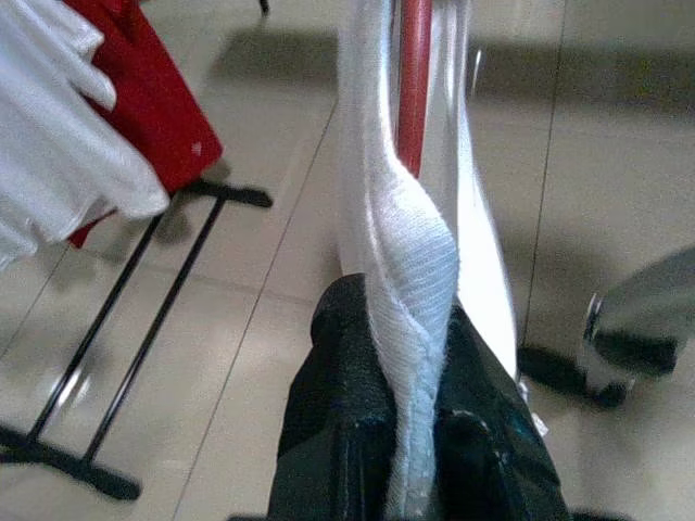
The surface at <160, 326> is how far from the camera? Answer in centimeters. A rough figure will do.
95 cm
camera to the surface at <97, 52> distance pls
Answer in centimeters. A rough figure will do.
62 cm
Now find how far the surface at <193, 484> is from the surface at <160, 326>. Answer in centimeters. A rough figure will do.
33 cm
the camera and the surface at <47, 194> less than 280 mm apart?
no
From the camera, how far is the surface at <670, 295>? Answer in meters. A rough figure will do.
0.42 m
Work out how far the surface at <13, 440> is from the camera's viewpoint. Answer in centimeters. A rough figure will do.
87 cm
